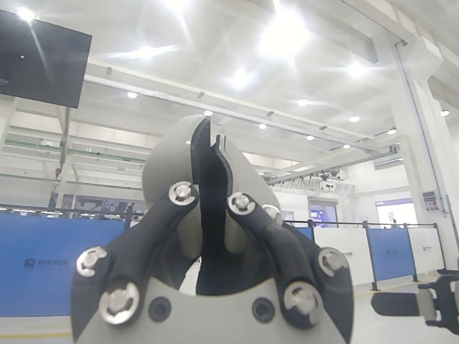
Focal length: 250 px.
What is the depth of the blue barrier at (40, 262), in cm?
240.3
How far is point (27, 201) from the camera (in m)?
5.97
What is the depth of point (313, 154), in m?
8.15
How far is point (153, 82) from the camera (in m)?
4.28
